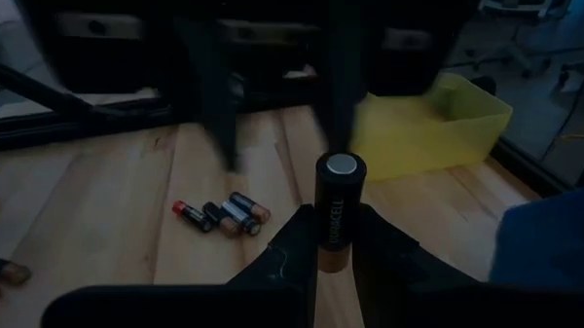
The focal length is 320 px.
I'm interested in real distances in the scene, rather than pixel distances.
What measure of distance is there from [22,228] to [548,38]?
3633 mm

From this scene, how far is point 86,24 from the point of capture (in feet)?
0.374

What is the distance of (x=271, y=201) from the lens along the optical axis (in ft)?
1.103

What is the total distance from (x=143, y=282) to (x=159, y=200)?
10.3 centimetres

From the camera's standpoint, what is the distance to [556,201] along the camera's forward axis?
226 mm

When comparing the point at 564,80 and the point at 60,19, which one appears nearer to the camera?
the point at 60,19

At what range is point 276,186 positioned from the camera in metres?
0.356

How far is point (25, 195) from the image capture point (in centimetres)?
37.2

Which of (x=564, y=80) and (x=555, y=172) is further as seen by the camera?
(x=564, y=80)

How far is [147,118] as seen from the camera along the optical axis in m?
0.474

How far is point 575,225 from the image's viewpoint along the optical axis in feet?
0.786

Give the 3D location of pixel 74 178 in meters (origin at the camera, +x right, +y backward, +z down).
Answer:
(-0.269, -0.392, 0.018)

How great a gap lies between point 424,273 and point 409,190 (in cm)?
29.2

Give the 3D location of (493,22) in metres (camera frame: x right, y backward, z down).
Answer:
(2.014, -3.055, -1.407)

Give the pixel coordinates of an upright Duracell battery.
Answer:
(338, 212)

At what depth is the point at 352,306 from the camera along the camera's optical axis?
23.6 cm

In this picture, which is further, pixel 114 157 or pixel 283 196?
pixel 114 157

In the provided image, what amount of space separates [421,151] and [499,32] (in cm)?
351.9
